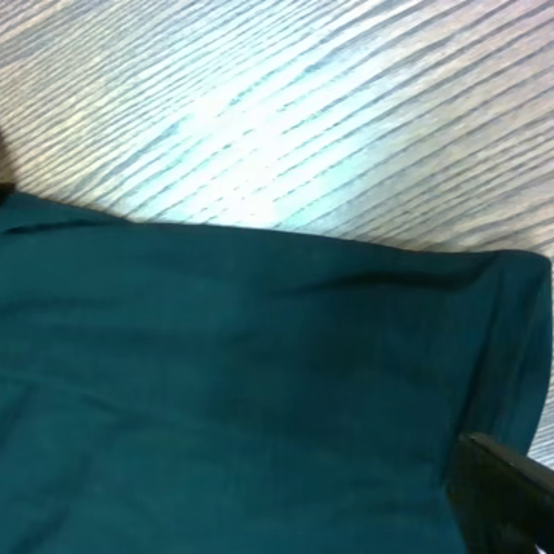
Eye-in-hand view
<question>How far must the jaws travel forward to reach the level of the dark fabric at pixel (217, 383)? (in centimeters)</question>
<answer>Still 18.0 centimeters.</answer>
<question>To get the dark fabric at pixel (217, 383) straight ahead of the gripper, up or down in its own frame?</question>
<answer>The gripper should go down.</answer>
